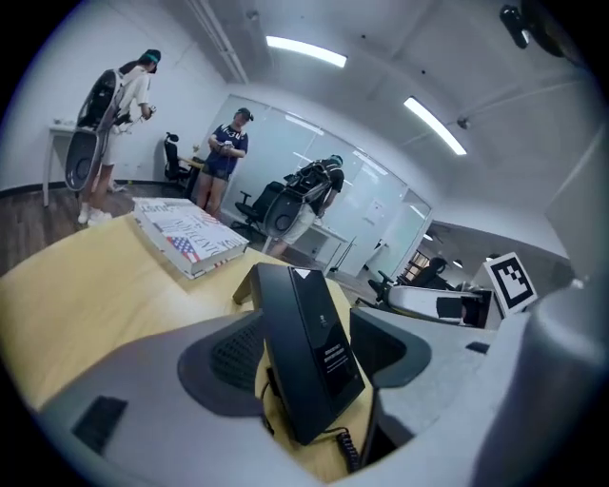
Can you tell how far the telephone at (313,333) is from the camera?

13.9 centimetres, roughly.

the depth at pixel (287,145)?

Estimated at 243.8 centimetres.

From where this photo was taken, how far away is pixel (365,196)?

271.7 centimetres or so.

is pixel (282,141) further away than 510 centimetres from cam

no

